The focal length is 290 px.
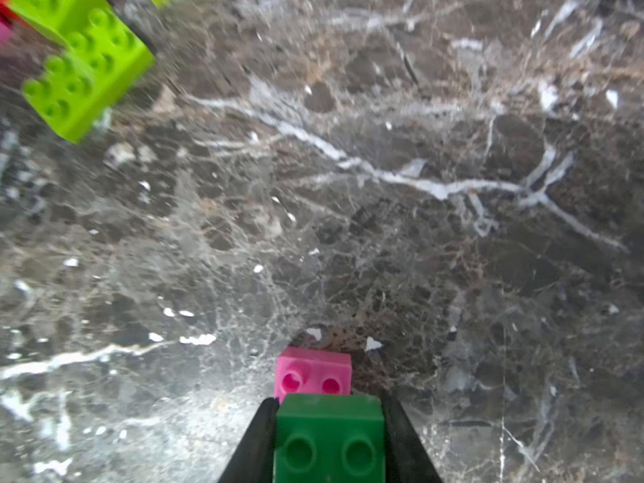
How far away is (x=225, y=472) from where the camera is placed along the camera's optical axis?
2.50 inches

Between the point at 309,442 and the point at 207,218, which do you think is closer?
the point at 309,442

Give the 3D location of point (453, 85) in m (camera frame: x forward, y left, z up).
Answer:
(0.148, -0.068, 0.075)

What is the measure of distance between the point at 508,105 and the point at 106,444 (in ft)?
0.838

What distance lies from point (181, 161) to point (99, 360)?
0.104 m

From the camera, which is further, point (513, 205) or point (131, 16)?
point (131, 16)

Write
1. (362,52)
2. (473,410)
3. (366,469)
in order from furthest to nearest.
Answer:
1. (362,52)
2. (473,410)
3. (366,469)

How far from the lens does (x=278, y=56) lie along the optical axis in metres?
0.158

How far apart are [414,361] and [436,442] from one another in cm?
3.4

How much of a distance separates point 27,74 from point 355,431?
24.4cm

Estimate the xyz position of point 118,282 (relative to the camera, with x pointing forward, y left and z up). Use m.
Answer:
(0.151, 0.106, -0.020)

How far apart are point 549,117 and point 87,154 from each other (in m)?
0.244

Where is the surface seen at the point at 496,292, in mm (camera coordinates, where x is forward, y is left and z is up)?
(135, -83, -23)

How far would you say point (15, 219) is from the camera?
16.0 cm

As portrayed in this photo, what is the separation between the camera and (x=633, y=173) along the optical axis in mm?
136

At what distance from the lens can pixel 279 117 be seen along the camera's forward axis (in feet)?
0.505

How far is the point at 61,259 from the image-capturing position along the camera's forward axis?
0.508 ft

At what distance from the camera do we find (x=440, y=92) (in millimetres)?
148

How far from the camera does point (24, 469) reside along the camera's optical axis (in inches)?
5.68

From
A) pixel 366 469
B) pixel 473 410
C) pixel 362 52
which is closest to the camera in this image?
pixel 366 469

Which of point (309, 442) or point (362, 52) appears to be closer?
point (309, 442)

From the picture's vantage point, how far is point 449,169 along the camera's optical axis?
0.471 ft

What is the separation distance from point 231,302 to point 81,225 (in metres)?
0.092
